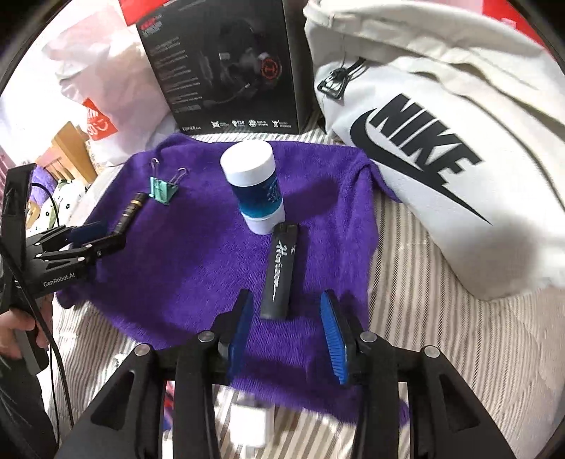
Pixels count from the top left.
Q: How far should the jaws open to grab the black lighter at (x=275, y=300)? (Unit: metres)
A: Approximately 0.018 metres
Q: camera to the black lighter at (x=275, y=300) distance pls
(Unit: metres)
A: Approximately 0.146 metres
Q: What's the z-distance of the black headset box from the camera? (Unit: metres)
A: Approximately 0.188 metres
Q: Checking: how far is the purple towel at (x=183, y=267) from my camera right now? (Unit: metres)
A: Approximately 0.180 metres
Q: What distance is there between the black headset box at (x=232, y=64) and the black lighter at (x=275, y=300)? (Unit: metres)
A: Approximately 0.258 metres
